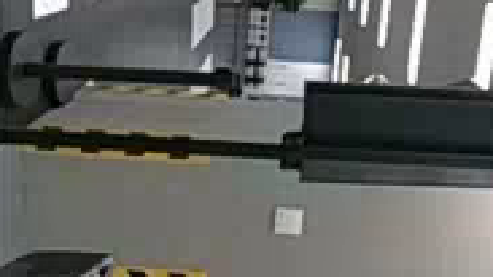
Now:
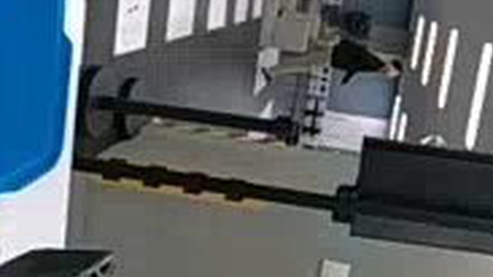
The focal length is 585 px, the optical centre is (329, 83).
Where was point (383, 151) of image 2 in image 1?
[328, 95]
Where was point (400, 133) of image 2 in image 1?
[343, 75]
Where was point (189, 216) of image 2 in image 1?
[135, 178]
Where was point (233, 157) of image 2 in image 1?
[174, 114]
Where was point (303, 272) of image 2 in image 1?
[257, 222]
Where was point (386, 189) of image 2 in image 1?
[332, 132]
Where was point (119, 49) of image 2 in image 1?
[40, 12]
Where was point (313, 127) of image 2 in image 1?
[256, 77]
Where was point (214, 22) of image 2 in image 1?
out of view
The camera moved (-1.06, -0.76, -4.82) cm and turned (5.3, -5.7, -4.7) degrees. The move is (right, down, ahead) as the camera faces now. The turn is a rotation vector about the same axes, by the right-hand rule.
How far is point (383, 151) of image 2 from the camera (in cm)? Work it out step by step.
Same point in image 1: (328, 95)
Lens distortion: small
With the camera's turn undone = (328, 95) rotated by (-5.3, 5.7, 4.7) degrees = (383, 152)
Parallax in y = 152 − 151 = 1 px, too small to triangulate
Depth ≈ 189.7 cm
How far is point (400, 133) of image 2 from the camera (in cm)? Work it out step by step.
Same point in image 1: (343, 75)
Lens distortion: small
With the camera's turn undone = (343, 75) rotated by (-5.3, 5.7, 4.7) degrees = (400, 133)
Parallax in x = 400 − 400 = 0 px, too small to triangulate
Depth ≈ 1140.3 cm
